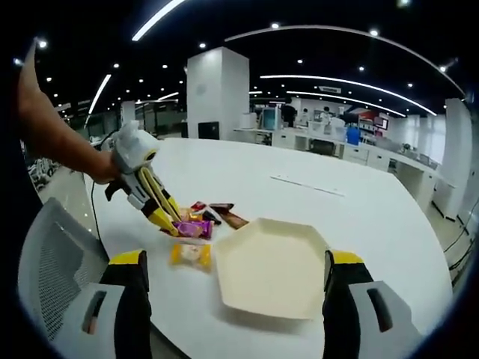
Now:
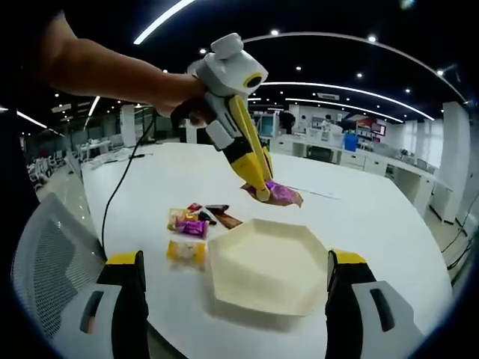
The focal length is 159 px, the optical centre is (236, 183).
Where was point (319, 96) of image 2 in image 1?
[321, 89]
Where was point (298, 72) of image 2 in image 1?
[299, 65]
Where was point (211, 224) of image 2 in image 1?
[216, 223]
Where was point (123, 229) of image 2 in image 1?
[126, 230]
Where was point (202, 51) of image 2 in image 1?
[201, 45]
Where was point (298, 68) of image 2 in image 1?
[299, 61]
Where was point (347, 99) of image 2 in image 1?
[349, 92]
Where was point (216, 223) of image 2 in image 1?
[221, 222]
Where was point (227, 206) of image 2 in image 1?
[232, 205]
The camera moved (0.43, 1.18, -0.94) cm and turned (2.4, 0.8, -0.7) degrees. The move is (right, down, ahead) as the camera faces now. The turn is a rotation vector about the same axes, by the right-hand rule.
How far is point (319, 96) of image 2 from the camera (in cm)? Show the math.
Match in image 1: (321, 89)
Lens distortion: too large to triangulate
Depth ≈ 474.6 cm
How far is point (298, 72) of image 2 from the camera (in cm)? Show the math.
Match in image 1: (299, 65)
Lens distortion: too large to triangulate
Depth ≈ 351.4 cm
